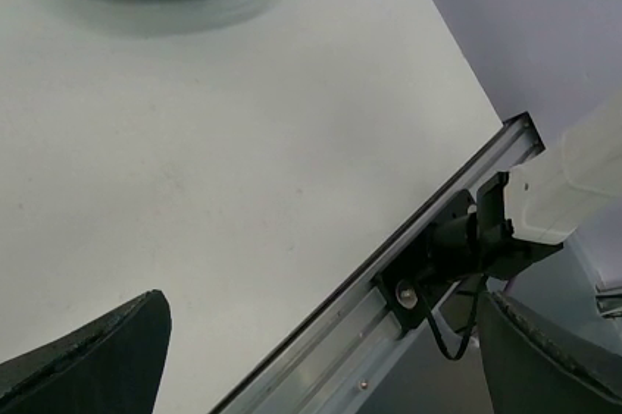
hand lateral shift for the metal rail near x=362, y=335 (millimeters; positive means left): -19
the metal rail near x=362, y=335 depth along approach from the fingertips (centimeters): 19.1
